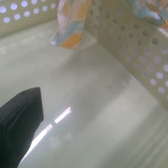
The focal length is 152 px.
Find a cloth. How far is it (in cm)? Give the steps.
Position in the image: (70, 33)
Edge pixels: (57, 20), (83, 25)
Apparent size = sqrt((83 - 57)^2 + (25 - 20)^2) = 26 px
True size: about 2.7 cm
Distance from the camera = focal length * true size / apparent size = 152 * 2.7 / 26 = 15.8 cm
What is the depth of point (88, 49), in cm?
23.9
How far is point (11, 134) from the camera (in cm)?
6.1
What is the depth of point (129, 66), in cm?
22.1
